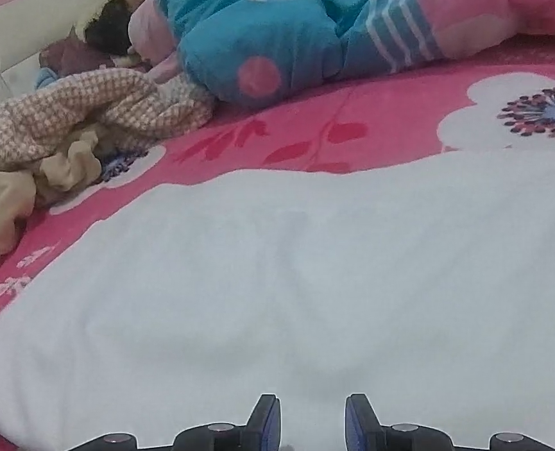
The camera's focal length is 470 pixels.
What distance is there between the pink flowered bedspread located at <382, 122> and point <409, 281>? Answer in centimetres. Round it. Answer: Approx. 29 cm
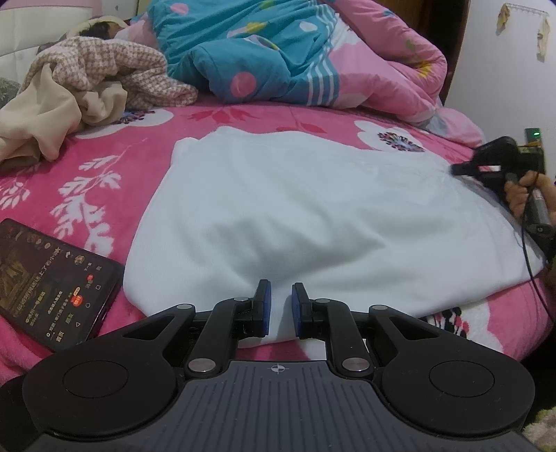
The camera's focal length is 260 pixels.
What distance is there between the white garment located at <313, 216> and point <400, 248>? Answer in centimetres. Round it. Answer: Approx. 8 cm
